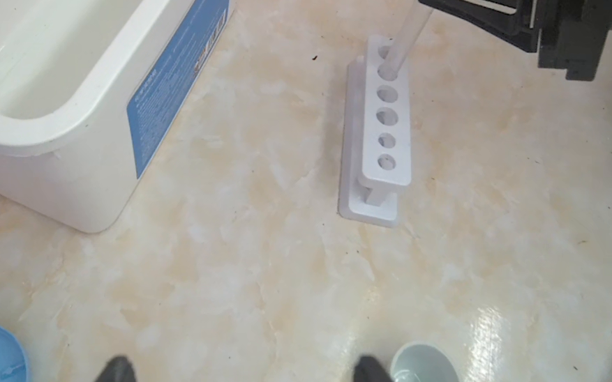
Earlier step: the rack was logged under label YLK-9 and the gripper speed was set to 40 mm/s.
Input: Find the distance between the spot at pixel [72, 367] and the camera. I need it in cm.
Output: 31.3 centimetres from the camera.
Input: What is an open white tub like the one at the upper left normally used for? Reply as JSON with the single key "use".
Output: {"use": "holding or storing things"}
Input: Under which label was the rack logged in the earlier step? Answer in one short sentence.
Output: The rack was logged under label YLK-9.
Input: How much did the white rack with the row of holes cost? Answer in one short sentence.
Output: The photo doesn't show what the rack cost, so I can't tell.
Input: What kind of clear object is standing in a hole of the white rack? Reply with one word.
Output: Tube
